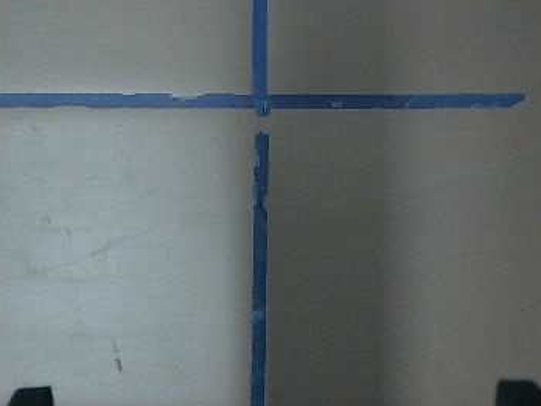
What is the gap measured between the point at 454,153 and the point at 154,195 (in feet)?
0.708

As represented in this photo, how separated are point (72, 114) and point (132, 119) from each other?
0.042m

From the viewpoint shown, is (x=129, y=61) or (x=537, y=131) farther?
(x=537, y=131)

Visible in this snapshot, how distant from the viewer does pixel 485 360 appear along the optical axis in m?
0.560

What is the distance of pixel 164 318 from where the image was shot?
530 millimetres

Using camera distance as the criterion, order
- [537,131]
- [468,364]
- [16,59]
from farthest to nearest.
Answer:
[468,364]
[537,131]
[16,59]

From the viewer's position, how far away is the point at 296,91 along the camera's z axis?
0.502m

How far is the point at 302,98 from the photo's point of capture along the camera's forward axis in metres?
0.503

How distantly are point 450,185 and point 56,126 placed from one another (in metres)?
0.283

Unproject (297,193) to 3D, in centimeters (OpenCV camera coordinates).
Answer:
(1.9, -0.7, 51.8)

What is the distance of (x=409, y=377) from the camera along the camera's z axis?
558 mm

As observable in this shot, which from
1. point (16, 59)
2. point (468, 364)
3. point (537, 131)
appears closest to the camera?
point (16, 59)

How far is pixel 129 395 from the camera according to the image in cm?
54.2

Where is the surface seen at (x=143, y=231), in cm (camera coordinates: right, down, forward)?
(-9.1, 2.0, 51.4)

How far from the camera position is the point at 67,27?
0.477 m

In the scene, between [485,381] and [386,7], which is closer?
[386,7]

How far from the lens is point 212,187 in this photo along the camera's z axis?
1.679ft

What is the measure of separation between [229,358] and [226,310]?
0.122 feet

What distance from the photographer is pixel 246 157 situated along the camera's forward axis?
0.509 meters

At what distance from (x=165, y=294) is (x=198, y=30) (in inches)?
7.54

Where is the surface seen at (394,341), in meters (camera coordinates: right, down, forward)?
(0.090, 0.101, 0.550)

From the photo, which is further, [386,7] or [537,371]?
[537,371]

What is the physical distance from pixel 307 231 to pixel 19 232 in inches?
8.11
